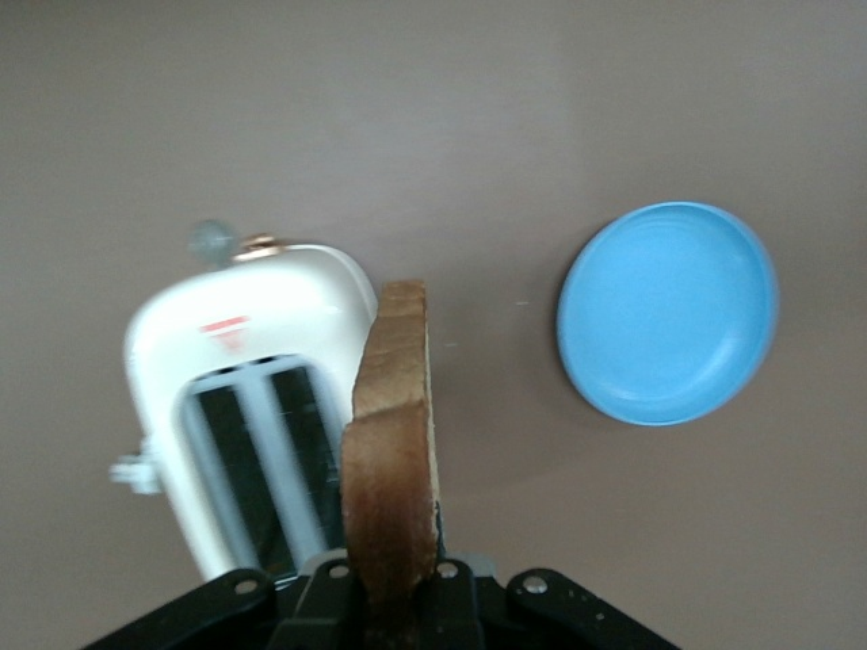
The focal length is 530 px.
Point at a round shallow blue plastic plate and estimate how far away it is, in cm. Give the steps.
Pixel: (667, 314)
Opposite edges: (667, 203), (667, 424)
Size in the image = 424 - 203 = 221 px
Physical size ≈ 19.7 cm
Distance from the camera = focal length · physical size / size in the image = 530 · 19.7 / 221 = 47.2 cm
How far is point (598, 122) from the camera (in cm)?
43.9
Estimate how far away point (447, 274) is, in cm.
44.9
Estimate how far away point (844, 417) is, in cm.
52.4
